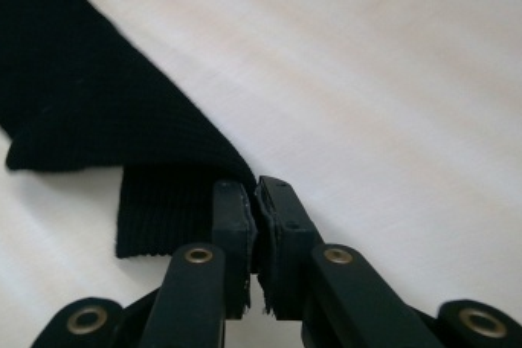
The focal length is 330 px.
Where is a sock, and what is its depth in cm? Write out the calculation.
Position in the image: (89, 110)
Endpoints: (8, 165), (127, 42)
Span in pixels = sqrt((127 - 8)**2 + (165 - 42)**2) = 171 px
Actual span ~ 8.1 cm
Depth = focal length * actual span / span in pixels = 330 * 8.1 / 171 = 15.6 cm
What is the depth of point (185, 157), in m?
0.125
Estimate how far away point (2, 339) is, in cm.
12.4
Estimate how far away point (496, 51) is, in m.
0.163
